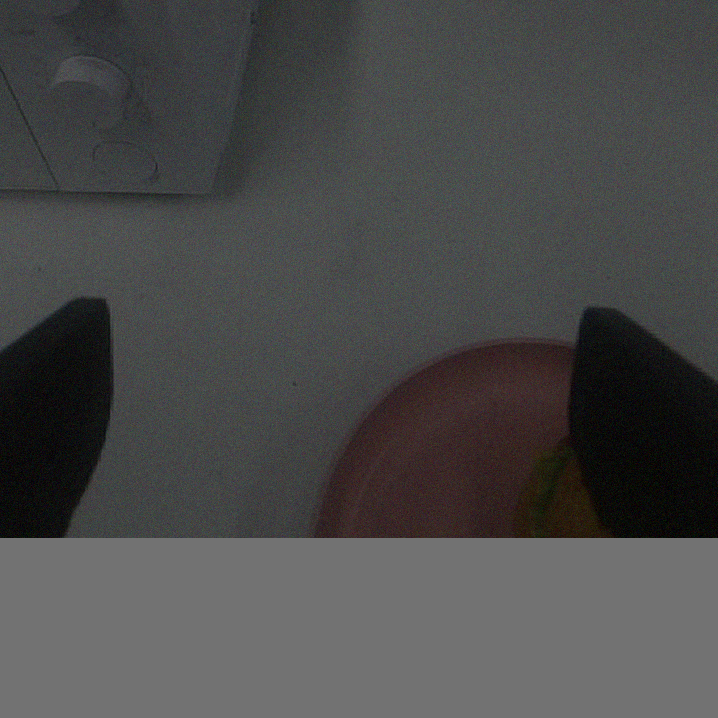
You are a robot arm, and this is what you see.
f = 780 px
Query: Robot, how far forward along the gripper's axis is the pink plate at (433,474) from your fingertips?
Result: Around 7.5 inches.
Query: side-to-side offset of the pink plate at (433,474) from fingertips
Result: 1.7 inches right.
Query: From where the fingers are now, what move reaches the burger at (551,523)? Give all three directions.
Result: 3.1 inches right / 6.4 inches down / 4.9 inches forward.
